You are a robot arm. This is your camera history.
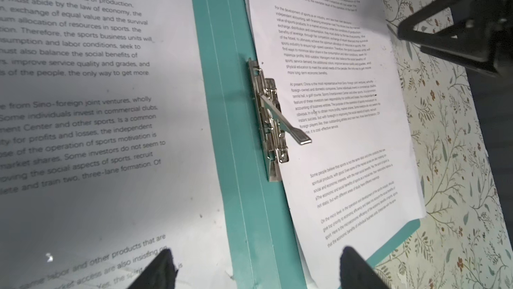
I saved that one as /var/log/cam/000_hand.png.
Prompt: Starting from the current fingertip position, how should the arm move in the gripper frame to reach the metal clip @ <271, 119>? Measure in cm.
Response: right: 1.4 cm, then up: 0.3 cm, then forward: 11.9 cm

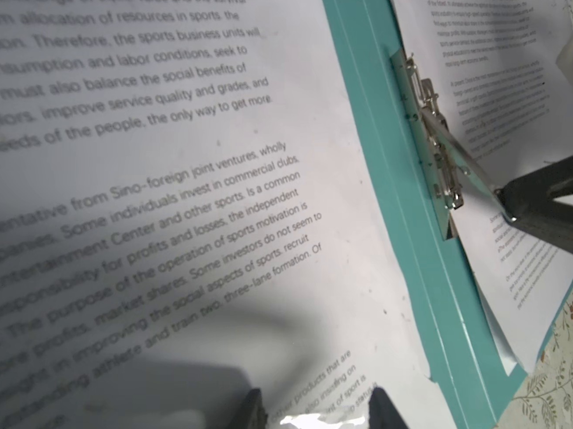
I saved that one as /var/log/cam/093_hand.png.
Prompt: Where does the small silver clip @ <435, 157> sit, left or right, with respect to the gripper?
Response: right

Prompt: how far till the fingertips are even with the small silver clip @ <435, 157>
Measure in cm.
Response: about 9.3 cm

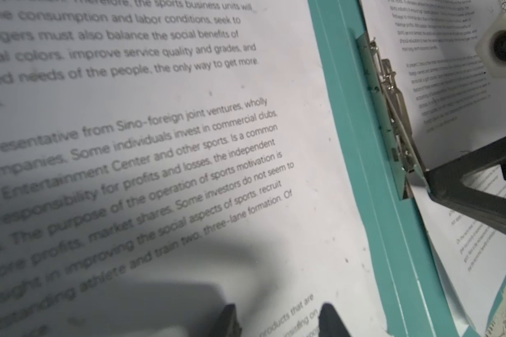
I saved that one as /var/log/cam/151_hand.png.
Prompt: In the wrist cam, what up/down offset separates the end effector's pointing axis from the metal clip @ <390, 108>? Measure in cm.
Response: up: 4.2 cm

